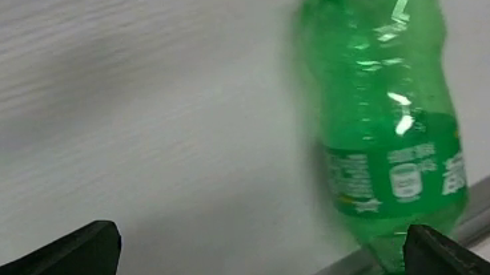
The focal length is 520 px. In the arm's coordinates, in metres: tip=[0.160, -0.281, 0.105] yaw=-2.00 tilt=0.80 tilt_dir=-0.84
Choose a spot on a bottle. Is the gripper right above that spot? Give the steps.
Bottle: at (372, 37)
Going straight down, the gripper lands at: (187, 179)
Offset right in the picture ≈ 0.064 m
Offset up in the picture ≈ 0.061 m
Picture right, in the arm's axes = (cos(yaw), sin(yaw)) = (cos(-2.00), sin(-2.00)) = (-0.416, -0.909)
Picture up, in the arm's axes = (-sin(yaw), cos(yaw)) = (0.909, -0.416)
Move = offset right × picture right + offset up × picture up = 0.064 × (-0.416, -0.909) + 0.061 × (0.909, -0.416) = (0.029, -0.084) m
Target = tip + move = (0.160, -0.281) + (0.029, -0.084) = (0.189, -0.365) m
Distance to move = √(0.029² + (-0.084)²) = 0.089 m
Lined up (within 0.02 m)? 0.089 ≥ 0.02, so no
